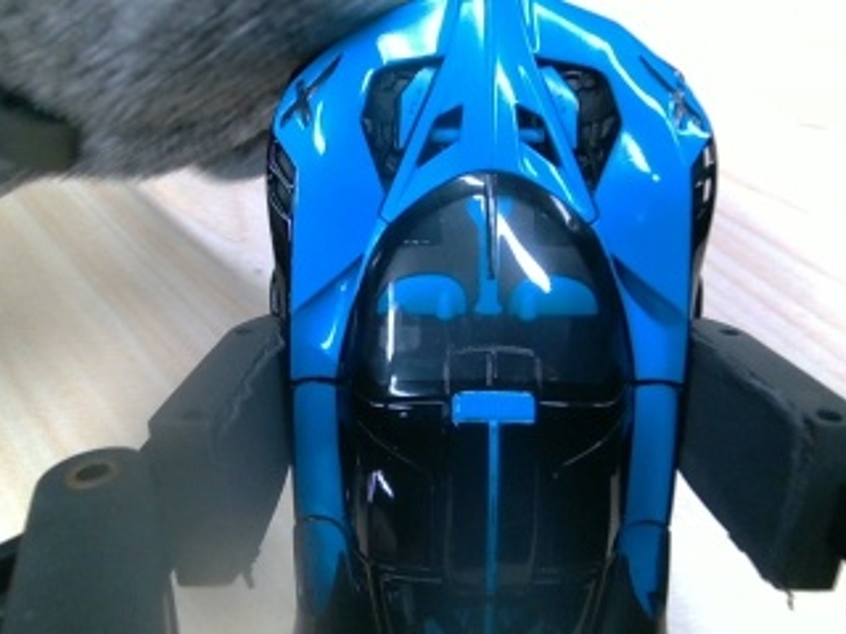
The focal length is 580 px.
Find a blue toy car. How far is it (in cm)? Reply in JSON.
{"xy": [493, 157], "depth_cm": 7.4}
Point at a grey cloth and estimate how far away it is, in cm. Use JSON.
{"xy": [162, 72], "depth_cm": 9.6}
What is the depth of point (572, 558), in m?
0.079
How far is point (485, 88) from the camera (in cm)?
7.4
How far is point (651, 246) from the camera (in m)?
0.077
